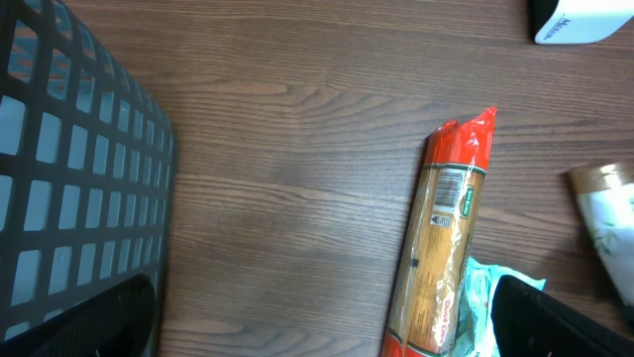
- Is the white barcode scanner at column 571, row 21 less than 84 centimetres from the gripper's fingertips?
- yes
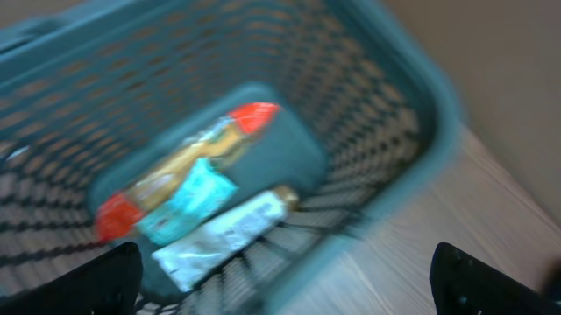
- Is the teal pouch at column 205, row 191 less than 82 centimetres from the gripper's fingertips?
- yes
